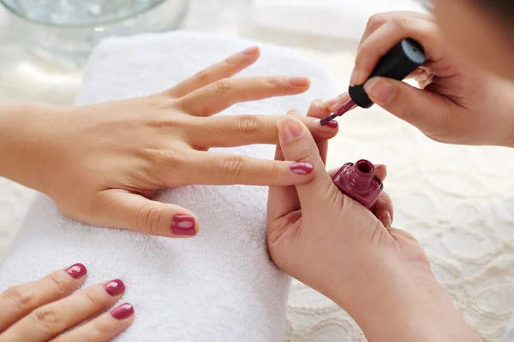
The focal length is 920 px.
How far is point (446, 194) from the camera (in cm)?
65.0
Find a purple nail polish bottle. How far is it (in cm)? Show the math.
Position in the image: (359, 182)
Opposite edges: (341, 168), (378, 197)
Apparent span = sqrt((378 - 341)**2 + (197 - 168)**2) = 47 px
True span ~ 2.7 cm
Distance = focal length * true span / apparent span = 920 * 2.7 / 47 = 52.9 cm
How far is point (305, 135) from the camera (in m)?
0.518
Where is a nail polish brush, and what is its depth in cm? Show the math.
Position in the image: (386, 69)
Opposite edges: (321, 125), (420, 44)
Apparent span = sqrt((420 - 321)**2 + (125 - 44)**2) = 128 px
True span ~ 6.6 cm
Distance = focal length * true span / apparent span = 920 * 6.6 / 128 = 47.4 cm
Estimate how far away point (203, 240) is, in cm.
52.4
